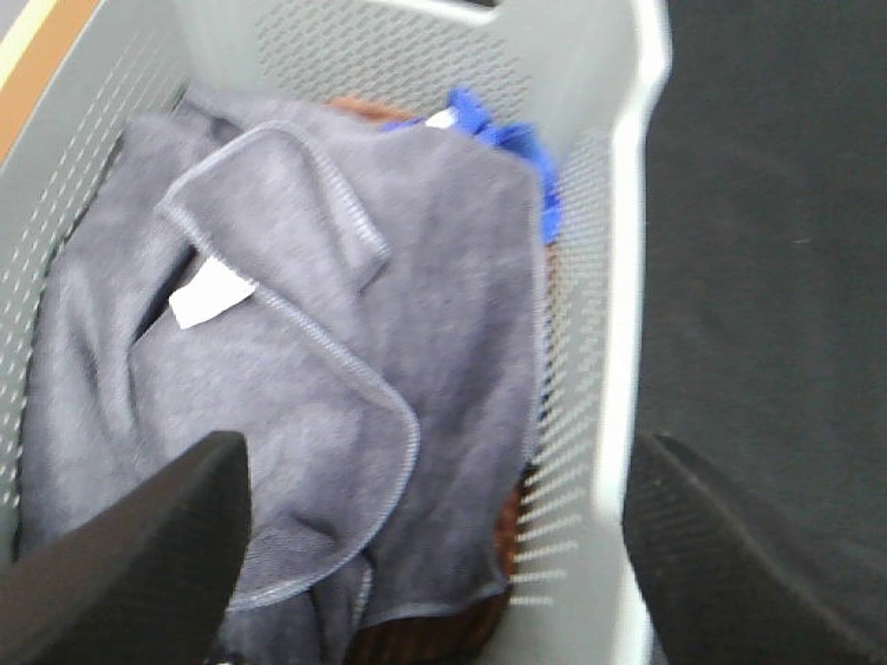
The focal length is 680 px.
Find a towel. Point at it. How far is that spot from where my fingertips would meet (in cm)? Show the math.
Where the fingertips would meet: at (440, 481), depth ≈ 12.1 cm
Towel: at (279, 376), depth ≈ 33.9 cm
Ahead = object depth - fingertip depth = 33.9 - 12.1 = 21.8 cm
Right of the fingertips ≈ -8.0 cm
Down from the fingertips ≈ 0.5 cm
Straight-line distance = sqrt(ahead^2 + right^2 + down^2) = sqrt(21.8^2 + (-8.0)^2 + 0.5^2) = 23.2 cm
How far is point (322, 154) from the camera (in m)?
0.34
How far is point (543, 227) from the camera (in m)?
0.41
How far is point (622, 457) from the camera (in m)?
0.26
